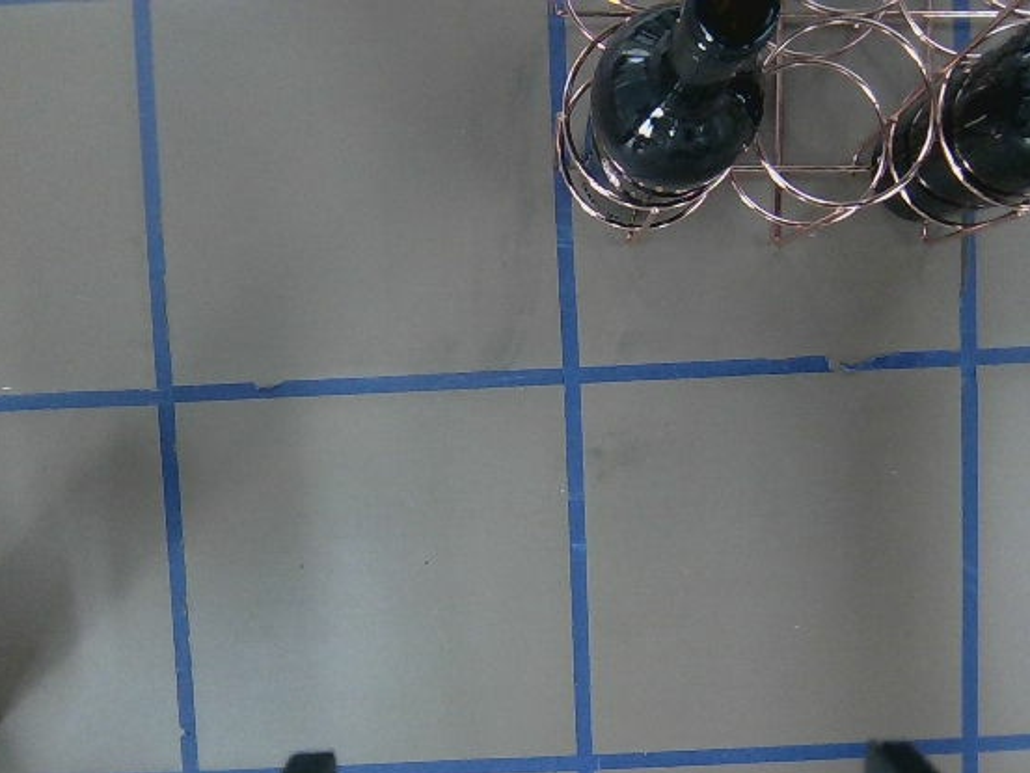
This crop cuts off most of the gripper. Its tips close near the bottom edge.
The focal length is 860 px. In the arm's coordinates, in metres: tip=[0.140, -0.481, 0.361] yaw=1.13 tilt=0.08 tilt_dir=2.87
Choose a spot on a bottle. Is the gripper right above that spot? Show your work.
Bottle: at (678, 92)
Where the gripper would land: (561, 532)
Offset right in the picture ≈ 0.043 m
Offset up in the picture ≈ 0.186 m
Picture right, in the arm's axes = (cos(yaw), sin(yaw)) = (cos(1.13), sin(1.13)) = (0.427, 0.904)
Picture up, in the arm's axes = (-sin(yaw), cos(yaw)) = (-0.904, 0.427)
Move = offset right × picture right + offset up × picture up = 0.043 × (0.427, 0.904) + 0.186 × (-0.904, 0.427) = (-0.150, 0.118) m
Target = tip + move = (0.140, -0.481) + (-0.150, 0.118) = (-0.010, -0.363) m
Length of the move = √((-0.150)² + 0.118²) = 0.191 m
Lined up (within 0.02 m)? 0.191 ≥ 0.02, so no
